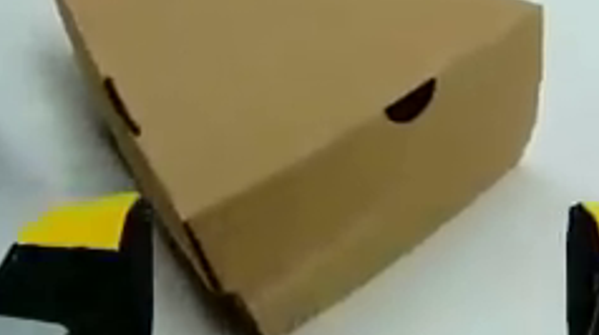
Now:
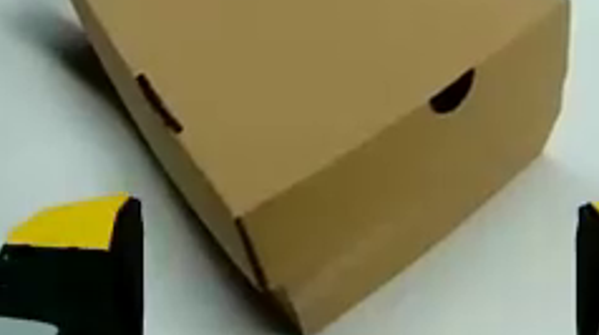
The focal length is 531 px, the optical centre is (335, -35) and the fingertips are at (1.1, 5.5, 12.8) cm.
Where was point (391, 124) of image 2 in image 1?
[348, 132]
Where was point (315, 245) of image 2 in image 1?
[276, 251]
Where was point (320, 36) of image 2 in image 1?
[286, 42]
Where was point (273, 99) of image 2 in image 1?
[232, 104]
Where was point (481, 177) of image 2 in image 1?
[454, 185]
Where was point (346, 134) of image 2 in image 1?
[303, 140]
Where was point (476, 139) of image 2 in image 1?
[445, 147]
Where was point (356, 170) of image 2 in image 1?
[316, 175]
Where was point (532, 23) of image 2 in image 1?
[501, 31]
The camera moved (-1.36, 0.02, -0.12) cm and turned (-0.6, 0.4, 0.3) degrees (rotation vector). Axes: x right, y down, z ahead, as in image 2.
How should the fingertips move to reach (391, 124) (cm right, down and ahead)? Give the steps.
Match in image 1: (348, 132)
Lens distortion: small
Without the rotation = (348, 132) rotated by (0.6, -0.4, -0.3) degrees = (345, 126)
Disparity in x = 345 − 391 = -46 px
Pixels from centre = 345 − 335 = 10 px
Depth = (focal length × move right − pixels from centre × move ahead) ÷ disparity = (531 × (-1.36) − 10 × (-0.12)) ÷ (-46) = (-722.16 − (-1.2)) ÷ (-46) = -720.96 ÷ (-46) = 15.7 cm
Right of the camera ≈ 1.7 cm
Down from the camera ≈ 4.9 cm
Offset = (right, down, depth) − fingertips = (1.7, 4.9, 15.7) − (1.1, 5.5, 12.8) = (0.6, -0.6, 2.9) cm
Would the fingertips close on that exact spot? no
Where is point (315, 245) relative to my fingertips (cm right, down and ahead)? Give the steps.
Match in image 1: (276, 251)
Lens distortion: too large to triangulate
Depth ≈ 14.8 cm
Right of the camera ≈ -0.6 cm
Down from the camera ≈ 8.7 cm
Offset = (right, down, depth) − fingertips = (-0.6, 8.7, 14.8) − (1.1, 5.5, 12.8) = (-1.7, 3.2, 2.0) cm
Would the fingertips close on that exact spot? no
